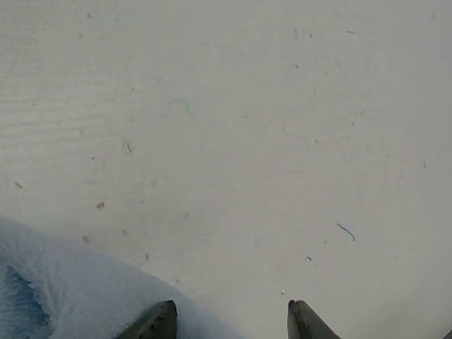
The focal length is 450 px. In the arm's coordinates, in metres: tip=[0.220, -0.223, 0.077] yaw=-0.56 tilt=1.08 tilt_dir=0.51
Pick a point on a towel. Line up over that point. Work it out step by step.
Towel: pixel (10, 301)
Where the gripper would land: (199, 302)
Error right in the picture: about -0.055 m
Error up in the picture: about 0.002 m
Picture right, in the arm's axes = (cos(yaw), sin(yaw)) = (cos(-0.56), sin(-0.56)) = (0.847, -0.531)
Picture up, in the arm's axes = (-sin(yaw), cos(yaw)) = (0.531, 0.847)
Move = error right * picture right + error up * picture up = -0.055 * (0.847, -0.531) + 0.002 * (0.531, 0.847) = (-0.046, 0.031) m
New position = tip + move = (0.220, -0.223) + (-0.046, 0.031) = (0.174, -0.192) m
Length of the move = sqrt((-0.046)^2 + 0.031^2) = 0.055 m
Lined up before the move (within 0.02 m)? 0.055 >= 0.02, so no
